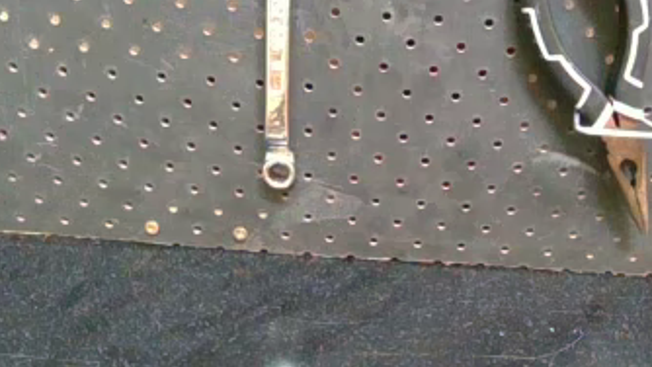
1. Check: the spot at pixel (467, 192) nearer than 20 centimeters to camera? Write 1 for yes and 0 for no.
0
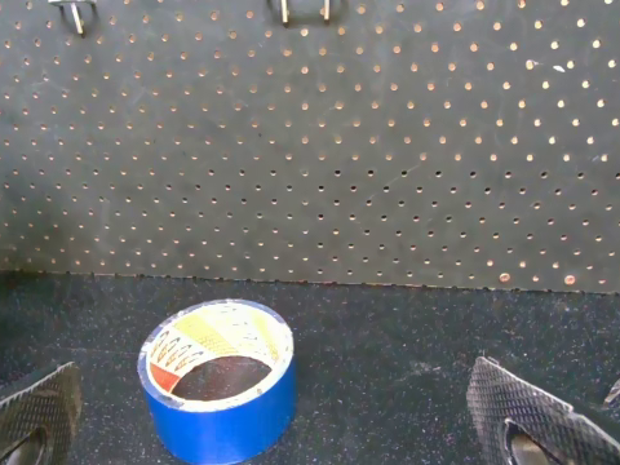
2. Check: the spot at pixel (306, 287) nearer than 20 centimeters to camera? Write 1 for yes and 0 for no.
0
